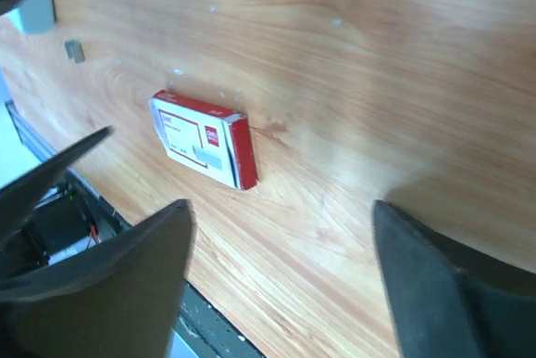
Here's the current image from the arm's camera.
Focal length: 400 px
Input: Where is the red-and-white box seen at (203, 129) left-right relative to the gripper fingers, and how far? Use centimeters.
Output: 3.7 cm to the left
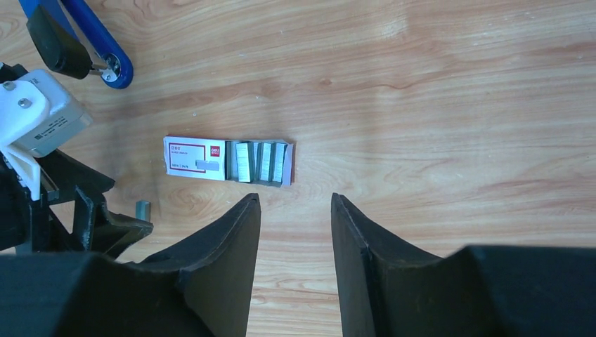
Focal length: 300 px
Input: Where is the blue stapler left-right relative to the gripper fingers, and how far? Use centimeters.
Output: 18.8 cm to the left
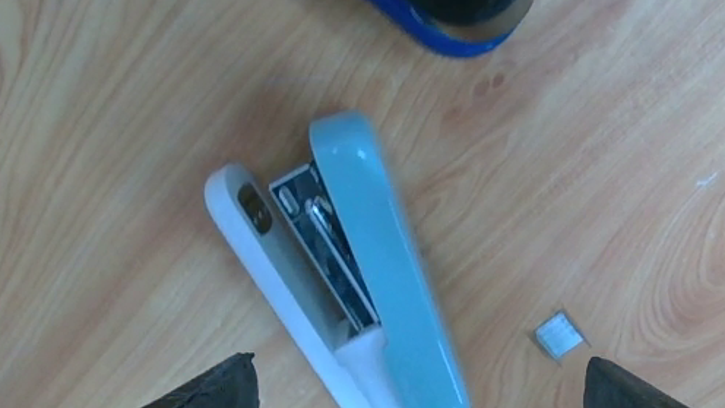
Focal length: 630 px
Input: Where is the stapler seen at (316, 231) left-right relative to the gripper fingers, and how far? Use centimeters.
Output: 3.0 cm to the left
